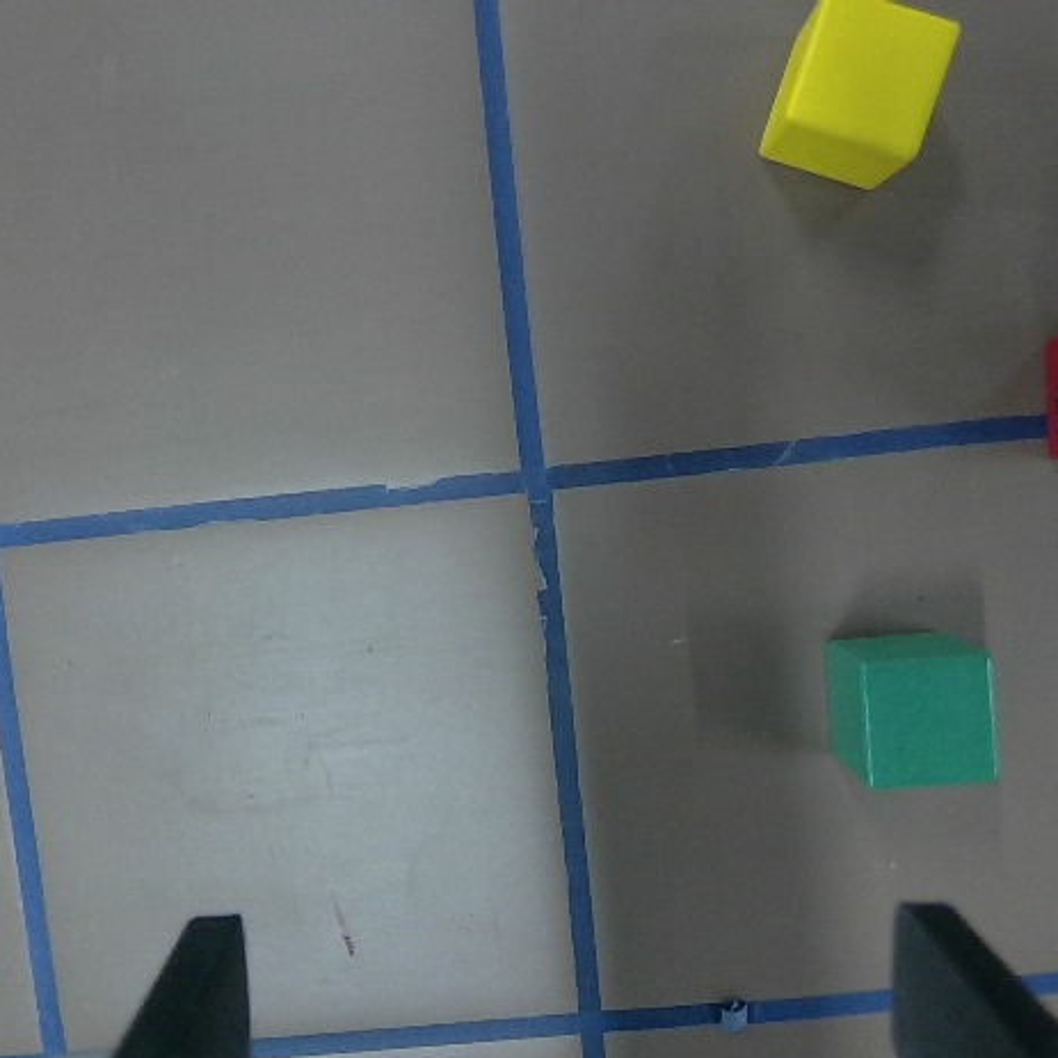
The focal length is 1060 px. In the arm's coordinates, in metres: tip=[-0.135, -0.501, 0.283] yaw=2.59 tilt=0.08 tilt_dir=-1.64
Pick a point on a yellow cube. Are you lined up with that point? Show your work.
Yellow cube: at (871, 58)
Where the gripper would land: (539, 654)
Error right in the picture ≈ 0.122 m
Error up in the picture ≈ 0.220 m
Picture right, in the arm's axes = (cos(yaw), sin(yaw)) = (cos(2.59), sin(2.59)) = (-0.852, 0.524)
Picture up, in the arm's axes = (-sin(yaw), cos(yaw)) = (-0.524, -0.852)
Move = error right × picture right + error up × picture up = 0.122 × (-0.852, 0.524) + 0.220 × (-0.524, -0.852) = (-0.219, -0.124) m
Goal = tip + move = (-0.135, -0.501) + (-0.219, -0.124) = (-0.354, -0.625) m
Distance to move = √((-0.219)² + (-0.124)²) = 0.252 m
Lined up (within 0.02 m)? 0.252 ≥ 0.02, so no
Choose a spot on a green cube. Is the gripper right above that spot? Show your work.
Green cube: at (912, 698)
Where the gripper would land: (539, 654)
Error right in the picture ≈ 0.139 m
Error up in the picture ≈ -0.012 m
Picture right, in the arm's axes = (cos(yaw), sin(yaw)) = (cos(2.59), sin(2.59)) = (-0.852, 0.524)
Picture up, in the arm's axes = (-sin(yaw), cos(yaw)) = (-0.524, -0.852)
Move = error right × picture right + error up × picture up = 0.139 × (-0.852, 0.524) + (-0.012) × (-0.524, -0.852) = (-0.112, 0.083) m
Goal = tip + move = (-0.135, -0.501) + (-0.112, 0.083) = (-0.247, -0.418) m
Distance to move = √((-0.112)² + 0.083²) = 0.139 m
Lined up (within 0.02 m)? 0.139 ≥ 0.02, so no
